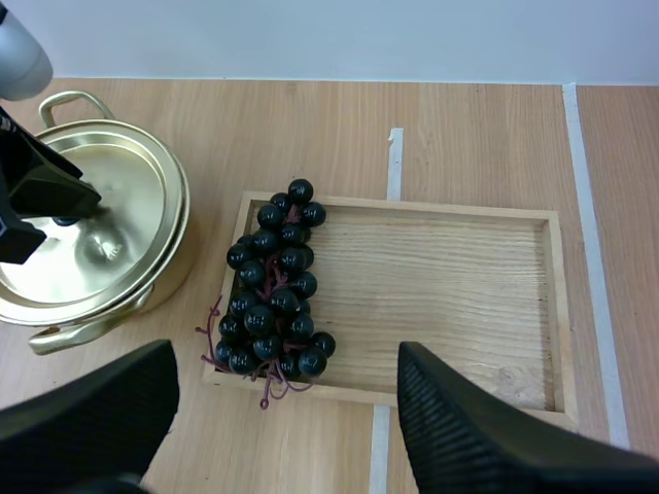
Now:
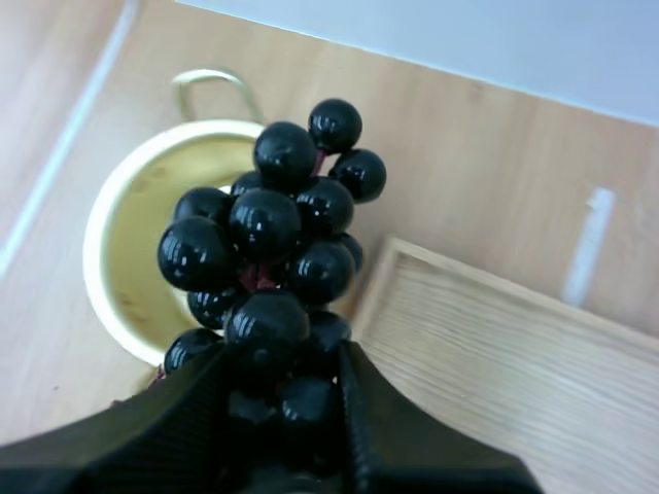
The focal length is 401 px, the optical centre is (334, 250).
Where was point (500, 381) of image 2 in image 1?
[357, 273]
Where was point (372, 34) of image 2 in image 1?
[207, 67]
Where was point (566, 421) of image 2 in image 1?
[412, 286]
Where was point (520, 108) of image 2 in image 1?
[325, 91]
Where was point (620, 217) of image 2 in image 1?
[411, 142]
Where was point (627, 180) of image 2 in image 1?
[408, 118]
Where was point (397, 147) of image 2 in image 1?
[243, 137]
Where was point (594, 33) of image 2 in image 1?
[345, 25]
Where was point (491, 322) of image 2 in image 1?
[339, 233]
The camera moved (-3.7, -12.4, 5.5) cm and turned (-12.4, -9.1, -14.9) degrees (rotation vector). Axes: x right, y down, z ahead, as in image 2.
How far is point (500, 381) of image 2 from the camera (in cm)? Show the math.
Match in image 1: (357, 273)
Lens distortion: small
With the camera's turn undone = (357, 273) rotated by (12.4, 9.1, 14.9) degrees = (427, 200)
Parallax in y = 200 - 381 = -181 px
Pixels from centre = 200 - 250 = -50 px
Depth = (focal length × move down - pixels from centre × move ahead) / parallax = (401 × (-12.4) - (-50) × 5.5) / (-181) = (-4972.4 - (-275)) / (-181) = -4697.4 / (-181) = 26.0 cm
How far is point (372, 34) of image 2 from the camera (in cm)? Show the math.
Match in image 1: (207, 67)
Lens distortion: small
With the camera's turn undone = (207, 67) rotated by (12.4, 9.1, 14.9) degrees = (329, -66)
Parallax in y = -66 - 34 = -100 px
Pixels from centre = -66 - 250 = -316 px
Depth = (focal length × move down - pixels from centre × move ahead) / parallax = (401 × (-12.4) - (-316) × 5.5) / (-100) = (-4972.4 - (-1738)) / (-100) = -3234.4 / (-100) = 32.3 cm
